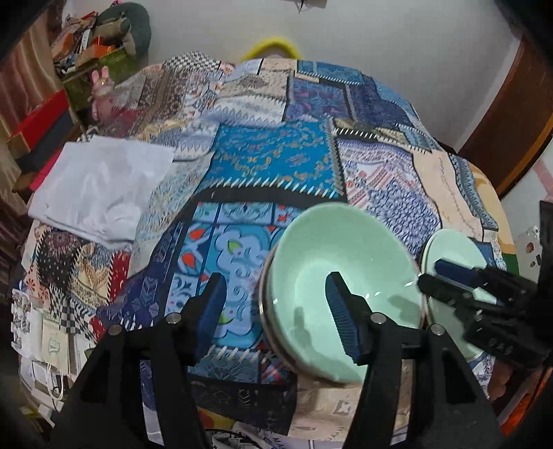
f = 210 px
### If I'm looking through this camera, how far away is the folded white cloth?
Roughly 368 millimeters from the viewpoint.

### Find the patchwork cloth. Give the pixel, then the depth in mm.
[270, 159], 288 millimeters

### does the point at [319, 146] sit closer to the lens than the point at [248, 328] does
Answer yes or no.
No

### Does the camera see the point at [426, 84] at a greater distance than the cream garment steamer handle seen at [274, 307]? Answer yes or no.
I can't answer that: there isn't a cream garment steamer handle in the photo.

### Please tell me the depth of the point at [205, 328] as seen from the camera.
About 76 millimeters.

